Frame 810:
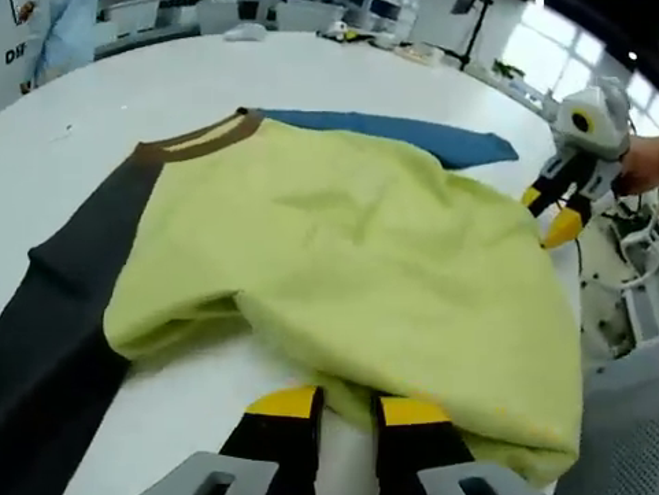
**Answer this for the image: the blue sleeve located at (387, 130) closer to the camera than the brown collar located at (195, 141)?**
no

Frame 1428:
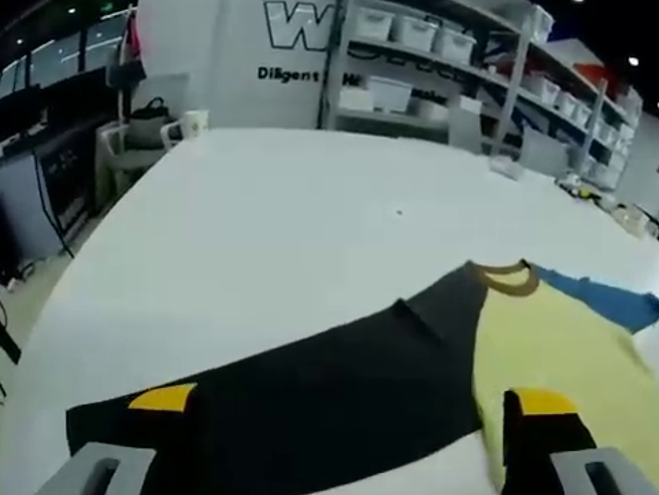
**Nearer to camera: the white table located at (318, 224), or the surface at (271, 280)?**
the surface at (271, 280)

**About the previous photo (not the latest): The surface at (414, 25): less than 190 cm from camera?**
no

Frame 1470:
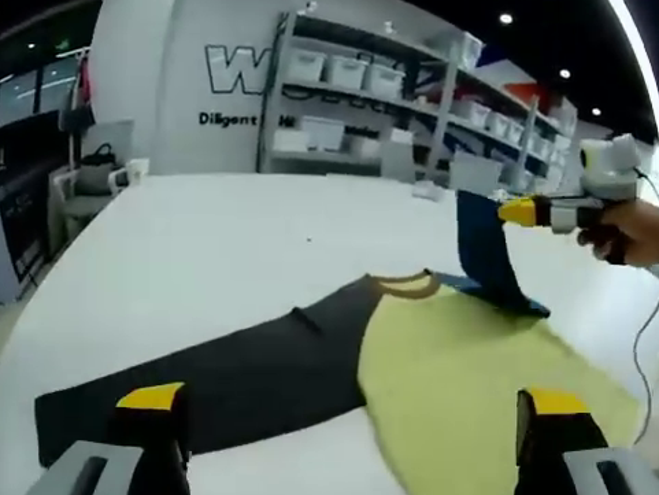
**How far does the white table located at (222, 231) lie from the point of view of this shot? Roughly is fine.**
about 53 cm

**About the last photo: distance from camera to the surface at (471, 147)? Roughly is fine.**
about 340 cm

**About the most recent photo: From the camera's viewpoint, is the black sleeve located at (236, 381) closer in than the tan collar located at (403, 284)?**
yes

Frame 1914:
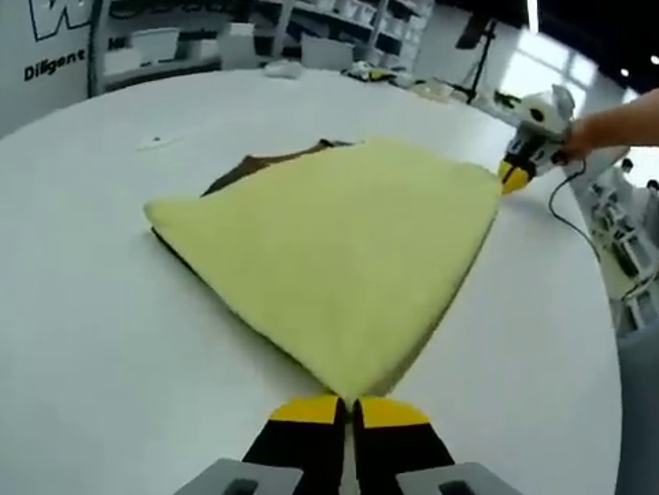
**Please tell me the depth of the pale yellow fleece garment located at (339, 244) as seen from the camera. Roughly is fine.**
about 19 cm

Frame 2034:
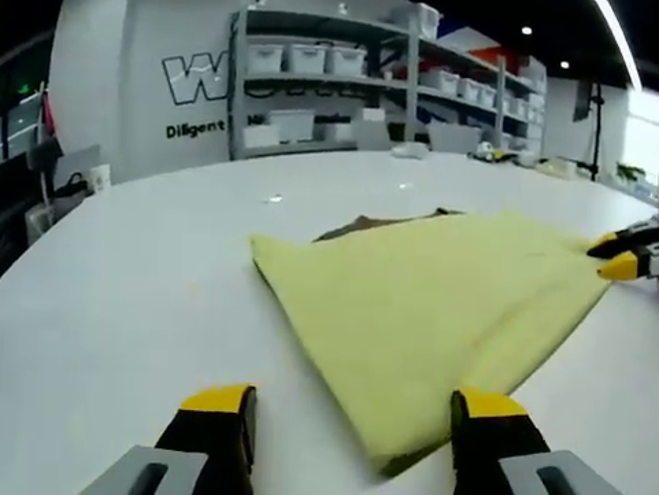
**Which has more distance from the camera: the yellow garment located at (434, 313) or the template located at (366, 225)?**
the template

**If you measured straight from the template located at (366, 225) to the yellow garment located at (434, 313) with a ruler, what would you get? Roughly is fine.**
about 16 cm

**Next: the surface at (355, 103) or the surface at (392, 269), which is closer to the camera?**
the surface at (392, 269)

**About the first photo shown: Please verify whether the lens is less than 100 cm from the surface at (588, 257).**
no

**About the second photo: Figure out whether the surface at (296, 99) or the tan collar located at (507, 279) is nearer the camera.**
the tan collar located at (507, 279)

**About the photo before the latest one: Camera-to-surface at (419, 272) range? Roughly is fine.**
about 19 cm

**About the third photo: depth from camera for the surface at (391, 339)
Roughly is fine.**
about 31 cm

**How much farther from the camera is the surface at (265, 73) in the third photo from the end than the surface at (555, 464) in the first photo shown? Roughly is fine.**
216 cm

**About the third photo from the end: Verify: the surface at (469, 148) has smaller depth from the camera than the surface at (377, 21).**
no

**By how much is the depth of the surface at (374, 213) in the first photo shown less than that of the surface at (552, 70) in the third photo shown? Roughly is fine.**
296 cm

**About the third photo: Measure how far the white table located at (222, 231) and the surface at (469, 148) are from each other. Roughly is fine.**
about 376 cm

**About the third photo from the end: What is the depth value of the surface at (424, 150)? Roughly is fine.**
about 312 cm

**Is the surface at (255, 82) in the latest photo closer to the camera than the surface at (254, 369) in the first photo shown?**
no

